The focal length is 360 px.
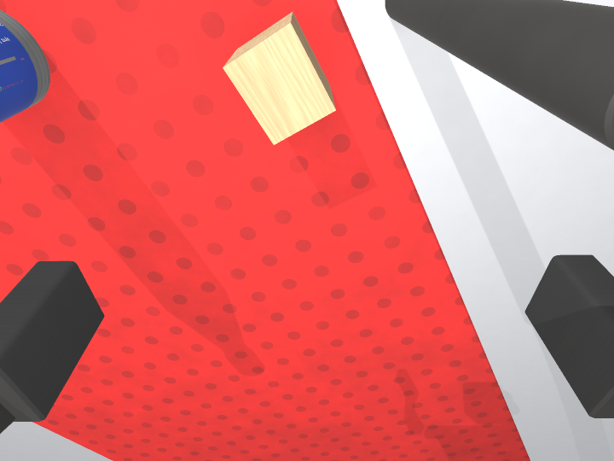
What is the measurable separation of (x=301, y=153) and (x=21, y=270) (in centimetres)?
30.3

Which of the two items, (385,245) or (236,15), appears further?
(385,245)

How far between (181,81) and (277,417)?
1.558 ft

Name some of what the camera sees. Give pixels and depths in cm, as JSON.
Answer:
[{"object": "block", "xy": [281, 79], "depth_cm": 20.1}]

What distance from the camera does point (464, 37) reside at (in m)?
0.47

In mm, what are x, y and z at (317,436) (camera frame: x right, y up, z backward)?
(17, -327, -571)

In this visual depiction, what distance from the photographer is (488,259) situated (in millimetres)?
1433

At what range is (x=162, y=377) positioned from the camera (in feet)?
1.54

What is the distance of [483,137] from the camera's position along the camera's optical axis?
113.2cm

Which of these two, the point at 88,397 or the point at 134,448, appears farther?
the point at 134,448

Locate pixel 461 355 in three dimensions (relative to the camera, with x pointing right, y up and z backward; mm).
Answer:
(192, -155, -448)

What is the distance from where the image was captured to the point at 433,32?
58.4 cm

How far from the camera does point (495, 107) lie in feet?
3.53

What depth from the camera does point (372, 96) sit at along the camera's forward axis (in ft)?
0.85

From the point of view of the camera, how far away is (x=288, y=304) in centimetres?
38.9

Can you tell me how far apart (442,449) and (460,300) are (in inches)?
14.46

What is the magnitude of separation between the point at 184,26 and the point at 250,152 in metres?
0.09

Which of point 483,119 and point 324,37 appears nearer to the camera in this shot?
point 324,37
